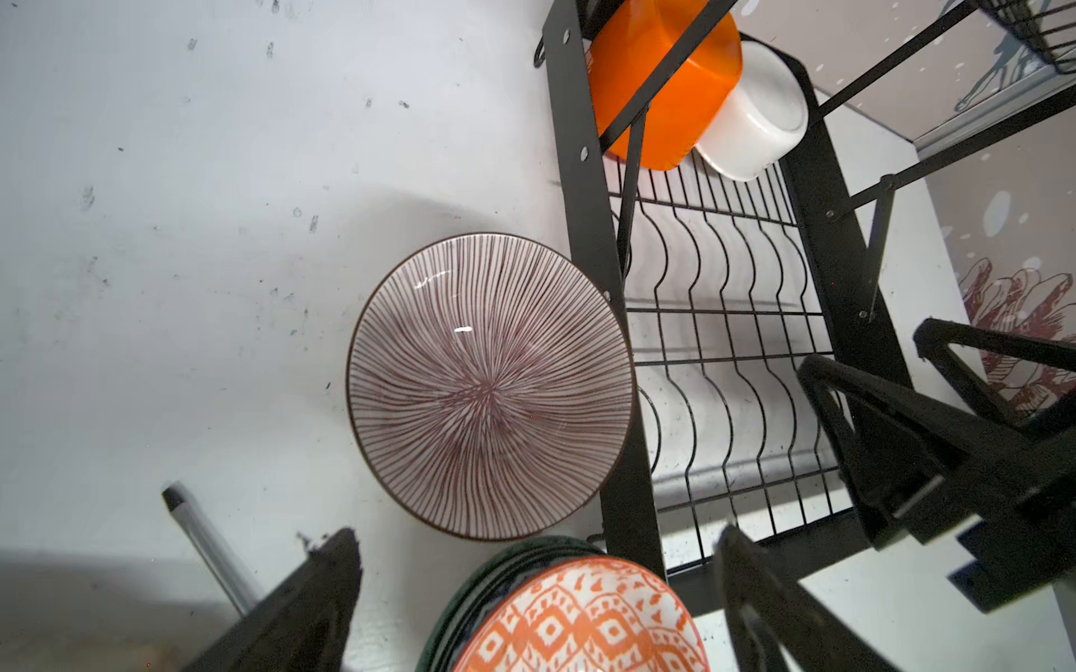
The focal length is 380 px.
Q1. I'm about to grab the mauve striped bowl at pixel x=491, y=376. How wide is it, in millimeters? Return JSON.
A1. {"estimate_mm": 113}

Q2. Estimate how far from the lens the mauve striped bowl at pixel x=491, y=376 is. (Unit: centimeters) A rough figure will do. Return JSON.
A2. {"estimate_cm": 19}

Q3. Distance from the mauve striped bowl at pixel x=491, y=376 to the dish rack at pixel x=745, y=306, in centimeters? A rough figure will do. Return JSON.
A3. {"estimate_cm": 26}

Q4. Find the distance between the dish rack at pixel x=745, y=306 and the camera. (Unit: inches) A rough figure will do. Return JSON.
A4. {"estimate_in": 14}

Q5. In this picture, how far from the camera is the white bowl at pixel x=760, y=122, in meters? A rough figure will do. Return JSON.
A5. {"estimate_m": 0.32}

